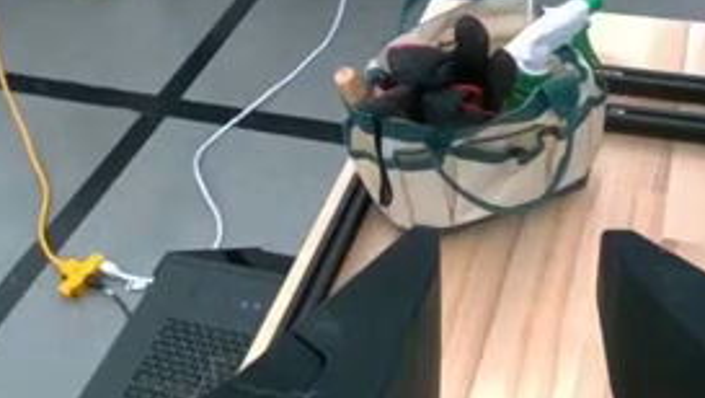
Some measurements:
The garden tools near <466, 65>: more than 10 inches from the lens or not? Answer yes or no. Yes.
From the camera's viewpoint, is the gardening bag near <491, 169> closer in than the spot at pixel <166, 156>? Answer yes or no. Yes.
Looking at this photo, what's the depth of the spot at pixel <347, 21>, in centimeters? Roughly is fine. 241 centimeters.
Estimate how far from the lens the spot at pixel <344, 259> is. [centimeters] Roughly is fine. 71 centimeters.
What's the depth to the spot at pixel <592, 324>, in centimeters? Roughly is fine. 62 centimeters.
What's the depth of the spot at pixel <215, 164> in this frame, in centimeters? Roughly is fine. 208 centimeters.
